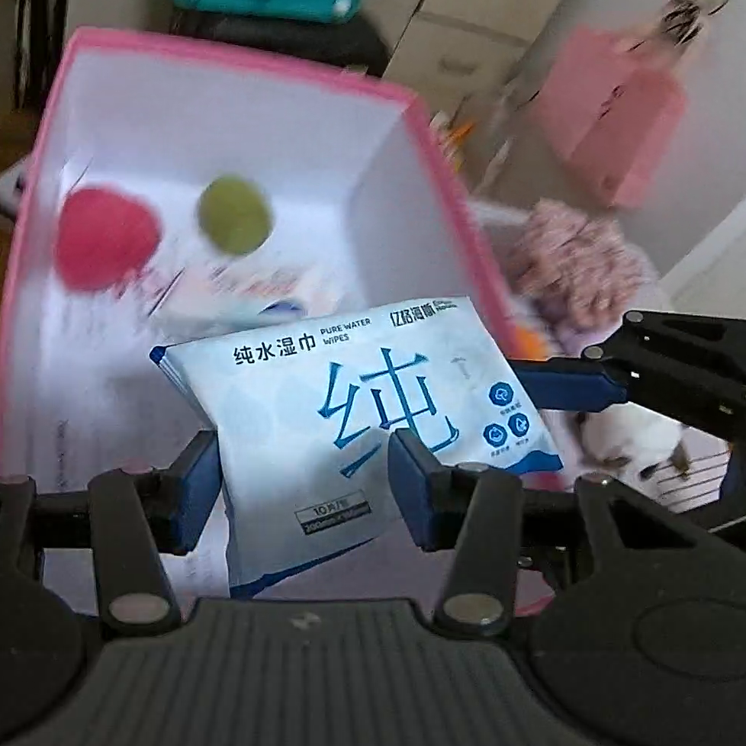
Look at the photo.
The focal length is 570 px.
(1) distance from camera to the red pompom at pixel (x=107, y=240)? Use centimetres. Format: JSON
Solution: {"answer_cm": 27.8}
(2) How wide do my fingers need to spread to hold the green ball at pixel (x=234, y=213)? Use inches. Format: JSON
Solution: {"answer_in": 1.8}
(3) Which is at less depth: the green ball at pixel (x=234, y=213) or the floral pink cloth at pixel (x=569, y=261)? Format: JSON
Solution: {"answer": "green ball"}
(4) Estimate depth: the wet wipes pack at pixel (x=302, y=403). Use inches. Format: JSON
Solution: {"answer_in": 6.7}
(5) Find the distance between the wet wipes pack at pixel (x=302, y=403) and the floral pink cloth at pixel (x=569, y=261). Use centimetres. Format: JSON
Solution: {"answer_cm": 29.0}
